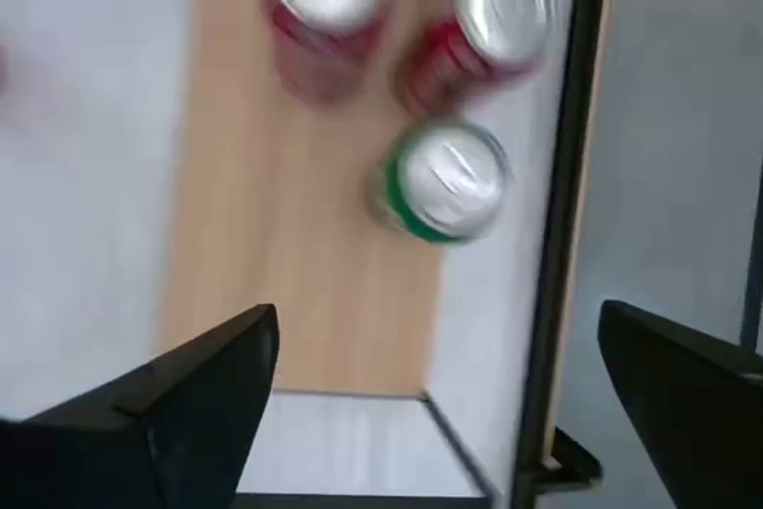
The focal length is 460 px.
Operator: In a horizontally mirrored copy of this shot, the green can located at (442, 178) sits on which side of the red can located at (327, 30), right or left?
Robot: left
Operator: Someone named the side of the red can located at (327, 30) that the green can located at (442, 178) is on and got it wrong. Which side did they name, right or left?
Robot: left
